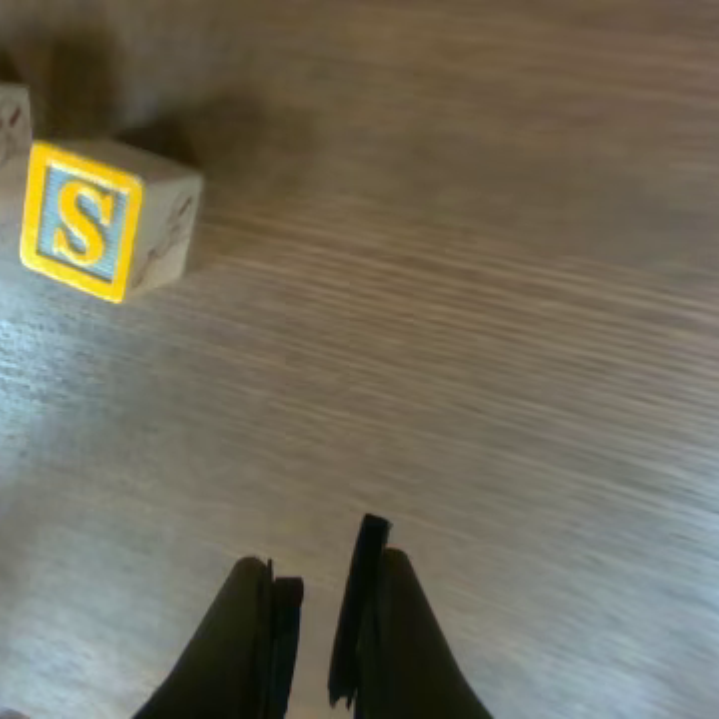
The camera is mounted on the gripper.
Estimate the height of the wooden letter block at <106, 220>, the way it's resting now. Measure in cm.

About 3.1 centimetres.

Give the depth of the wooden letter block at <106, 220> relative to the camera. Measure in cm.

About 15.6 centimetres.

